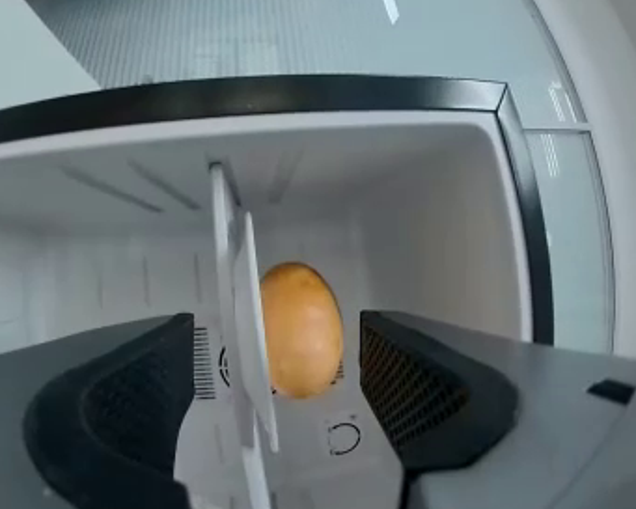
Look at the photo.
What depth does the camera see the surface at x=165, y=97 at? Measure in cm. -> About 9.8 centimeters
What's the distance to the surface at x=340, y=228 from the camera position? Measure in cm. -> About 32.8 centimeters
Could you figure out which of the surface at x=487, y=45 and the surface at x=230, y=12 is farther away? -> The surface at x=487, y=45
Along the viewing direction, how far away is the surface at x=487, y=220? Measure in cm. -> About 15.2 centimeters
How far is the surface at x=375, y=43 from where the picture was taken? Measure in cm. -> About 62.4 centimeters
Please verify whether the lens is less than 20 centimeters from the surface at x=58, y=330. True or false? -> False
